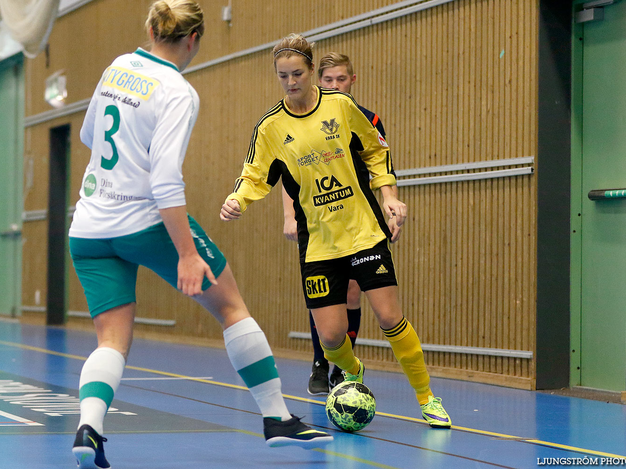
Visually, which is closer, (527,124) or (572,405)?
(572,405)

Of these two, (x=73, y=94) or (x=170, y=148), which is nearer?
(x=170, y=148)

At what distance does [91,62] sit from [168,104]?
20254mm

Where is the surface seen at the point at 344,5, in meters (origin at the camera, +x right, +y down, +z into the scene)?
(0.30, -2.16, 15.95)

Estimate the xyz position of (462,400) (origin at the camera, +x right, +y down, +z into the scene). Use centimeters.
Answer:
(94, 105, 1063)

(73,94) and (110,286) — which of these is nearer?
(110,286)

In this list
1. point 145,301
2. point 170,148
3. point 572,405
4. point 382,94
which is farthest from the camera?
point 145,301

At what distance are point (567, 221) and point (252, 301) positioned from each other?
685 cm

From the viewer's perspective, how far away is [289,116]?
8313 mm

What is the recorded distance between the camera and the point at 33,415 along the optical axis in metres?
8.89

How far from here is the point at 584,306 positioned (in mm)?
12206

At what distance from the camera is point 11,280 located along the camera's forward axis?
1269 inches

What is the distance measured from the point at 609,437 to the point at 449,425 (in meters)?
0.82

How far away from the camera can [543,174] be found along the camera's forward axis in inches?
475

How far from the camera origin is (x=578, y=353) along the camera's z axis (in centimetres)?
1221

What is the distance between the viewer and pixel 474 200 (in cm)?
1302

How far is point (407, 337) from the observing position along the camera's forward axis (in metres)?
8.16

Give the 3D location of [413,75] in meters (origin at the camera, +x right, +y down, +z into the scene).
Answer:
(0.85, -1.35, 14.35)

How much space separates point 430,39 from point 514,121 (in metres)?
1.86

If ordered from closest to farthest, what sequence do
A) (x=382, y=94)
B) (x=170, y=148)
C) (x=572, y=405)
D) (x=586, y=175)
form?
(x=170, y=148)
(x=572, y=405)
(x=586, y=175)
(x=382, y=94)

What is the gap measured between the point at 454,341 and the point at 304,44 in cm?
582

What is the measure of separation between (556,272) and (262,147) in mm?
4330

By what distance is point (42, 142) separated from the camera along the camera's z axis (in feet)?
93.9
